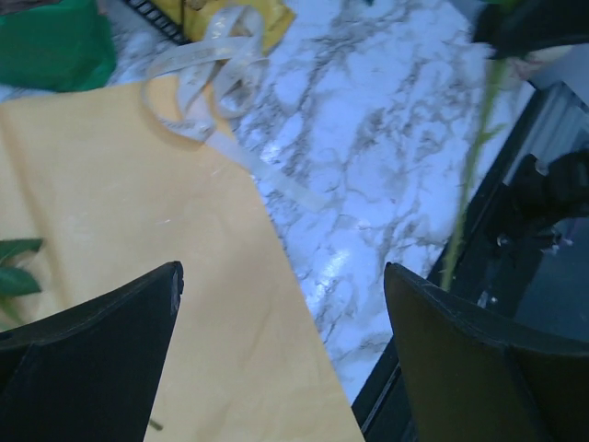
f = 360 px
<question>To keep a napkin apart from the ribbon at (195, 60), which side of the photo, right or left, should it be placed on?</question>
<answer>Right.</answer>
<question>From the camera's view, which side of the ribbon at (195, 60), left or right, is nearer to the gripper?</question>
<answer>Right.</answer>
